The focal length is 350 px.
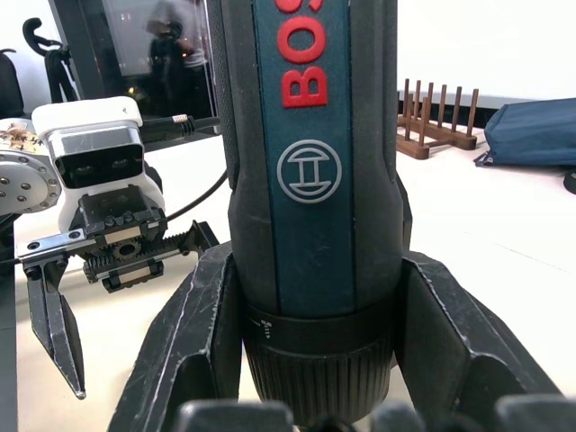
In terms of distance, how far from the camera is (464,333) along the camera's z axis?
2.31 inches

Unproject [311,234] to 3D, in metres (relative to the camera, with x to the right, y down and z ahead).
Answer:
(0.004, 0.004, 0.066)

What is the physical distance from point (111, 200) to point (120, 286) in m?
0.058

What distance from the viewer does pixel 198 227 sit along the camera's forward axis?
0.806 ft

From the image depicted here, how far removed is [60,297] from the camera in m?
0.167

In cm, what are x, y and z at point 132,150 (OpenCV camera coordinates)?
(-8.0, -3.1, 18.1)

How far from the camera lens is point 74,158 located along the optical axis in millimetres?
168

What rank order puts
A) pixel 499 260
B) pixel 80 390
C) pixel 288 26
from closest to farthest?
1. pixel 288 26
2. pixel 80 390
3. pixel 499 260

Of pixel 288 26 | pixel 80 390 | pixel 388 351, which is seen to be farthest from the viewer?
pixel 80 390

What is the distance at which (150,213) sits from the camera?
20.7cm

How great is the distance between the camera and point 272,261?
69mm

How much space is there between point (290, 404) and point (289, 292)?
3.0 centimetres

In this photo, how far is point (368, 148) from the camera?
2.54 inches

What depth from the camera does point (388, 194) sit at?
0.068m

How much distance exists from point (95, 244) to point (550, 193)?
0.490 m

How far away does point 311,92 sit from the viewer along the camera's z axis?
0.062 metres

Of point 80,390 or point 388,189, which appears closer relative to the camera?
point 388,189

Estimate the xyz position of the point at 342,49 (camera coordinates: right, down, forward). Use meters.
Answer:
(0.009, -0.028, 0.061)

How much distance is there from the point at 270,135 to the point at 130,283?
0.200 meters

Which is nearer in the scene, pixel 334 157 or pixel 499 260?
pixel 334 157

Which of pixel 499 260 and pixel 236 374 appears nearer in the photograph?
pixel 236 374

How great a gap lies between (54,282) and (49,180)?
114mm
